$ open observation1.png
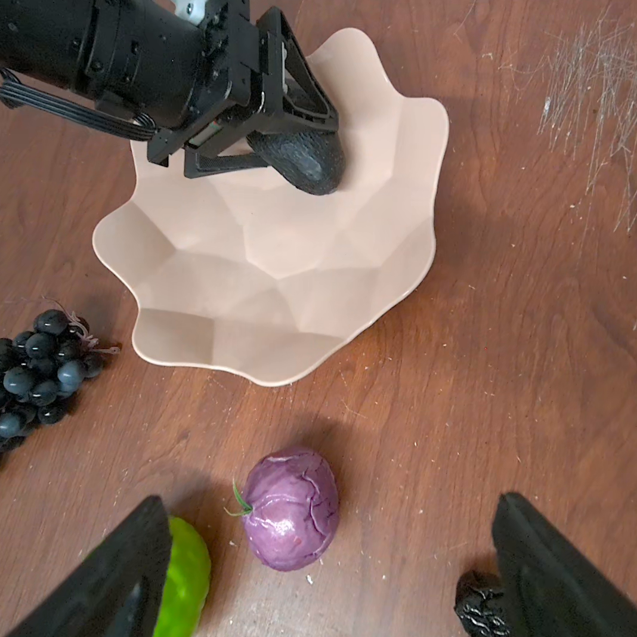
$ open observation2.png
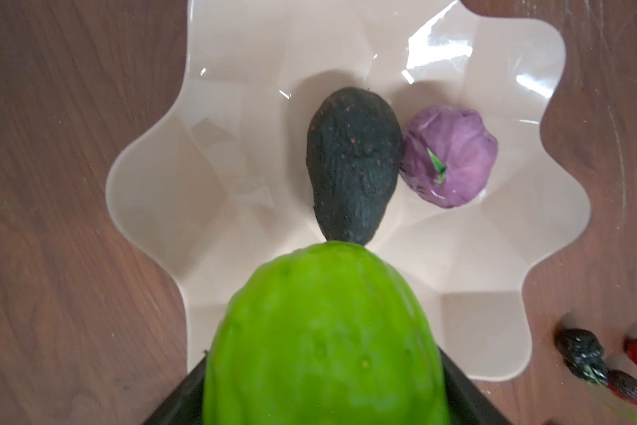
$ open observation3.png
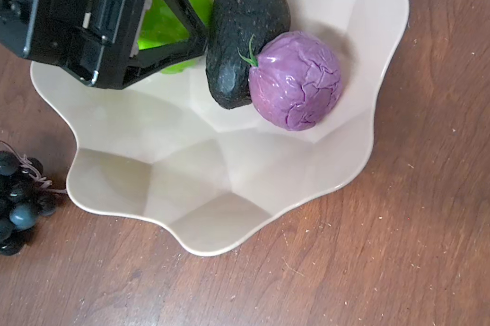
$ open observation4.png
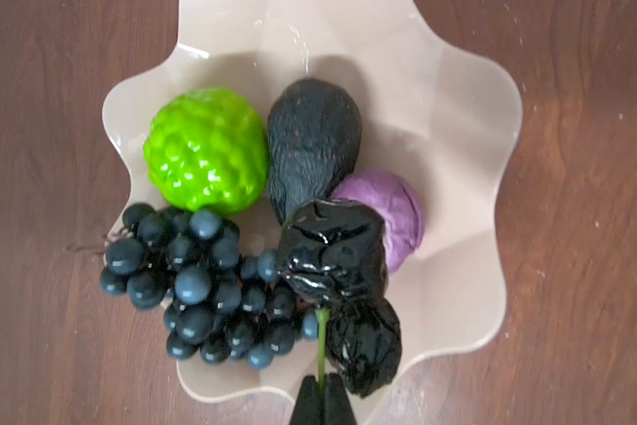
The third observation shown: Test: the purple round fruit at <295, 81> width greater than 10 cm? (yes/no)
no

